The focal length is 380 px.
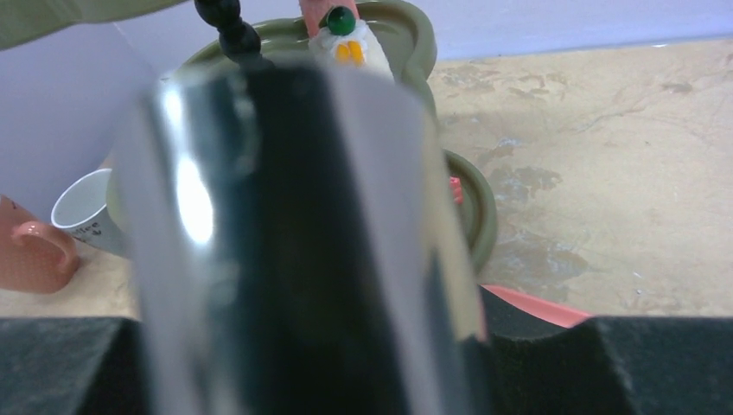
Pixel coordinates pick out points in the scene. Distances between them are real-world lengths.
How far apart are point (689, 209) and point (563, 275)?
4.24 inches

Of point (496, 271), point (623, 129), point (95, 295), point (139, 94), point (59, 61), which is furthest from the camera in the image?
point (139, 94)

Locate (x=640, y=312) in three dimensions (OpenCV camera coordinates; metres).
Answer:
(0.177, 0.065, 0.246)

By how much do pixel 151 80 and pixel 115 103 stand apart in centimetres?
8.5

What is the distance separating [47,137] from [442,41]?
1.837ft

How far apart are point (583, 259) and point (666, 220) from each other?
0.07 metres

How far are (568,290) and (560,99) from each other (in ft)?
0.68

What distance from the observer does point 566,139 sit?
1.124 ft

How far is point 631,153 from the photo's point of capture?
316mm

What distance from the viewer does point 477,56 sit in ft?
1.51

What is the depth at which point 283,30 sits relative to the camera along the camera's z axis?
353 millimetres

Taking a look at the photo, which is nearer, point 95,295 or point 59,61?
point 95,295

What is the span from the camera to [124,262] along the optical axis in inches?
15.91

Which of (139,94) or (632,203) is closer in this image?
(632,203)

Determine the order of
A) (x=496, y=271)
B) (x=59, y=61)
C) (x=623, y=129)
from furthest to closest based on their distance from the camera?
(x=59, y=61) > (x=623, y=129) > (x=496, y=271)

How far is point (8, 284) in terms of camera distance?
369 millimetres

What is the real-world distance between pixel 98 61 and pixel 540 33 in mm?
641

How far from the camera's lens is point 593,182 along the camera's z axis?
0.31m

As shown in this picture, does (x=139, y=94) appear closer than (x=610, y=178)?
No

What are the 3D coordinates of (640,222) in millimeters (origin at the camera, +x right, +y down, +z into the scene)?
(200, 6, 280)

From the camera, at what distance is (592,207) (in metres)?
0.30

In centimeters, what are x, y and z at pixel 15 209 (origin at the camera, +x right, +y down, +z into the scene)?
(-34.8, -0.4, 36.0)

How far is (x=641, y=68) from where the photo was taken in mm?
369
